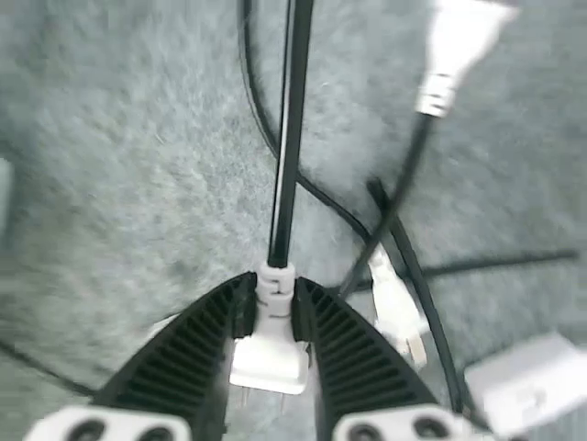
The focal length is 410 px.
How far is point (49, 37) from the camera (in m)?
0.15
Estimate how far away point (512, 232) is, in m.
0.18
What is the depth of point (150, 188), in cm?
17.0
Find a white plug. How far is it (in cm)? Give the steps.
Position in the image: (400, 322)
Endpoints: (371, 274), (424, 364)
Size in the image = √((424 - 371)² + (364 - 274)²) = 104 px
Real size ≈ 4.4 cm
Depth = focal length × real size / size in the image = 410 × 4.4 / 104 = 17.3 cm
